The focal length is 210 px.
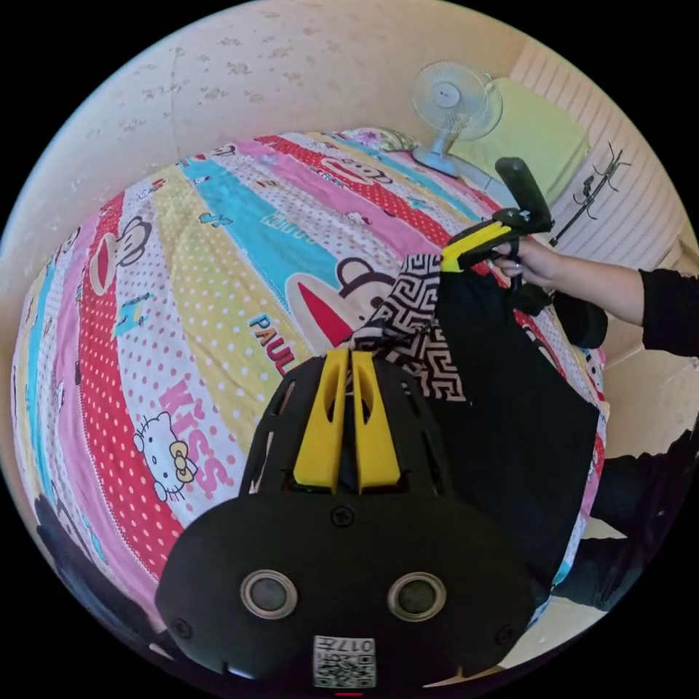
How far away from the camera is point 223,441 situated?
178mm

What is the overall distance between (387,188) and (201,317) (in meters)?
0.64

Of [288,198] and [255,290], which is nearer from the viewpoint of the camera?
[255,290]

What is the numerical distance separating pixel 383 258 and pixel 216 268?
286mm

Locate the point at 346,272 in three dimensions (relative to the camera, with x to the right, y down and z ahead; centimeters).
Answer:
(-1.0, -13.3, 31.0)

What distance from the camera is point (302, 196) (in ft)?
1.33

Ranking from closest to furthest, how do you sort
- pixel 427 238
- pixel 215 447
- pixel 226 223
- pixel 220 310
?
pixel 215 447 → pixel 220 310 → pixel 226 223 → pixel 427 238

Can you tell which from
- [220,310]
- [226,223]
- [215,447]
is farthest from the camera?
[226,223]

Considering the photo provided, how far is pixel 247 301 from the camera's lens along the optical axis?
0.811 ft

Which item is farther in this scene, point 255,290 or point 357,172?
point 357,172

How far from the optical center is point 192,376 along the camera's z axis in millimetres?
194

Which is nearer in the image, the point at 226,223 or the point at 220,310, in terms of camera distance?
the point at 220,310

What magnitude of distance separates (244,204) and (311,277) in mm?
294

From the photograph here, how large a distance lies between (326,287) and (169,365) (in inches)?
9.28

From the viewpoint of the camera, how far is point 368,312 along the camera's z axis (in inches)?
11.20

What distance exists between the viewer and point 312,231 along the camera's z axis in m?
0.34

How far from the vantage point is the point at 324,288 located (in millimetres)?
284

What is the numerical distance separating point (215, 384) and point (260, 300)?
122mm

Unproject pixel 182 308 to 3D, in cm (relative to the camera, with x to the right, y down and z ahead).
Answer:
(-23.8, -6.8, 22.3)

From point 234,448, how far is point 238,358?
99 mm

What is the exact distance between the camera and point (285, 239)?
0.31m

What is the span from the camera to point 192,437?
0.17 meters

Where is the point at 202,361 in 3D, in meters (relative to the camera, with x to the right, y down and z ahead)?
(-0.177, 0.005, 0.204)
